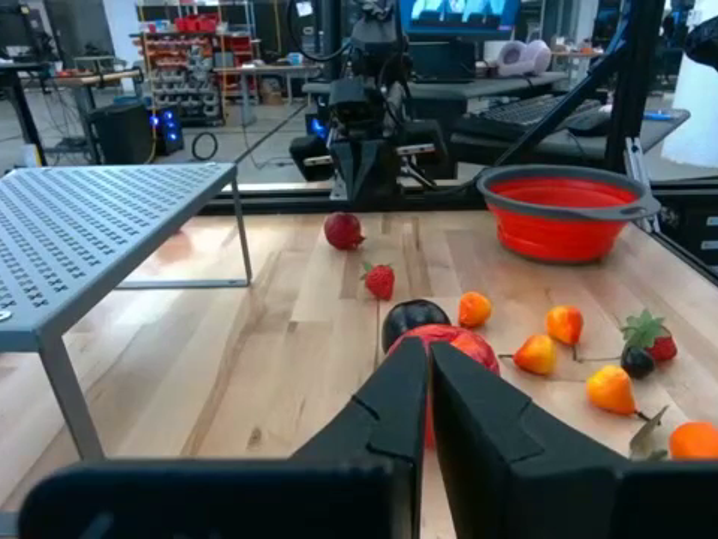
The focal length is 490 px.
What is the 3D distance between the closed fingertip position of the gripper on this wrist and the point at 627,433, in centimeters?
32.2

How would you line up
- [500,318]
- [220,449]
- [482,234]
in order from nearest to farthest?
[220,449] < [500,318] < [482,234]

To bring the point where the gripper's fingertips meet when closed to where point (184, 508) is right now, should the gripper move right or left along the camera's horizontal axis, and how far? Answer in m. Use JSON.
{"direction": "left", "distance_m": 0.028}

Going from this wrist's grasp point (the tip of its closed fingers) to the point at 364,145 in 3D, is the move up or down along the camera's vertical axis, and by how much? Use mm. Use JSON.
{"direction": "up", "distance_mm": 161}

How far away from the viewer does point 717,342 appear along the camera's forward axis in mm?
445

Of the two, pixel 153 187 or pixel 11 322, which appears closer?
pixel 11 322

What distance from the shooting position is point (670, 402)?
14.79 inches

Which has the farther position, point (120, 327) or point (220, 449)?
point (120, 327)

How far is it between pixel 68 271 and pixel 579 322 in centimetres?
40.1

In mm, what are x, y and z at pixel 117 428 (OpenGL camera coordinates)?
(-189, -125, -384)

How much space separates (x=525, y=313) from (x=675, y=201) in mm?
550

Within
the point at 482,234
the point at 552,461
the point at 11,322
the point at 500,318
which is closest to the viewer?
the point at 552,461

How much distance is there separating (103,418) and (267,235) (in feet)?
1.183

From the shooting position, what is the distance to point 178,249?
2.226ft

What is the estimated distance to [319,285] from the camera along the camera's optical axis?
571 mm

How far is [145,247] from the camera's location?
0.992 ft

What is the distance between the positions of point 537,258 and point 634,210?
12.3 centimetres

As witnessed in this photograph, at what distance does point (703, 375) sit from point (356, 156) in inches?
16.02

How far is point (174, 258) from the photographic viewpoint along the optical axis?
656 mm

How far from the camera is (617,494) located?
36 mm

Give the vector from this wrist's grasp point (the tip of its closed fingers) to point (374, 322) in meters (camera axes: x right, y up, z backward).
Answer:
(0.001, -0.034, -0.387)

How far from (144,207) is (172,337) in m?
0.183

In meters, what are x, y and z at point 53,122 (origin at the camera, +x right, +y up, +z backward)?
(-2.356, 1.136, -3.820)

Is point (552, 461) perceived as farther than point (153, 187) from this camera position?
No

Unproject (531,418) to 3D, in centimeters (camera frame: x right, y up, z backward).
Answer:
(2.5, -2.1, -6.7)

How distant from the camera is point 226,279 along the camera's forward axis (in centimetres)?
59.6

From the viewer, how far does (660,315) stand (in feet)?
1.602
